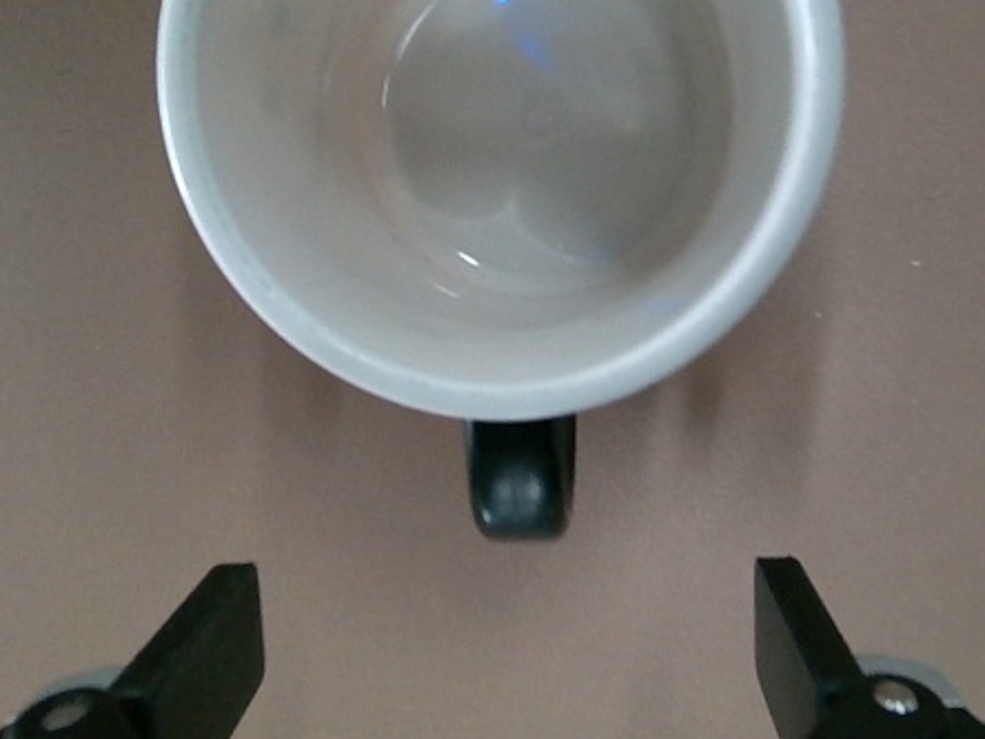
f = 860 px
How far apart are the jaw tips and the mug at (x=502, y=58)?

114mm.

